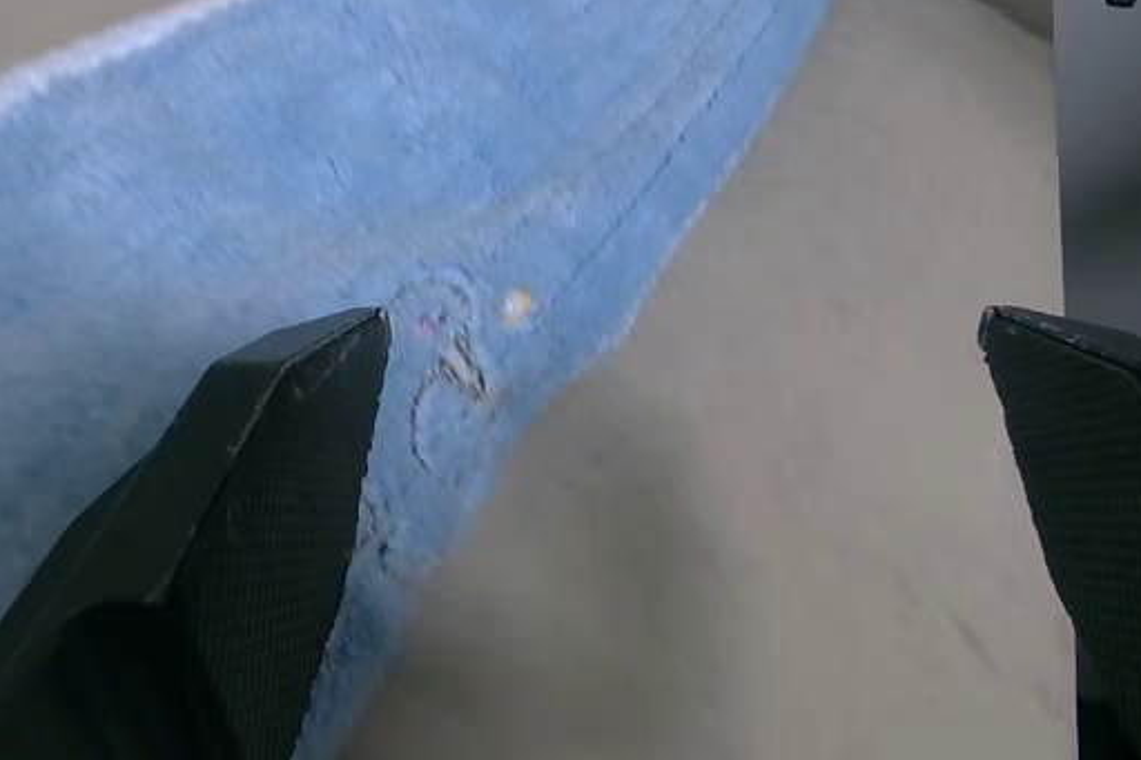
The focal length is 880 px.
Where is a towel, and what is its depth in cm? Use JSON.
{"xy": [464, 119], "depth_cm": 19.8}
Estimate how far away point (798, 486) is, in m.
0.180
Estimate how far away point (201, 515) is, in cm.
6.0
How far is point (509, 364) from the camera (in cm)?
16.1
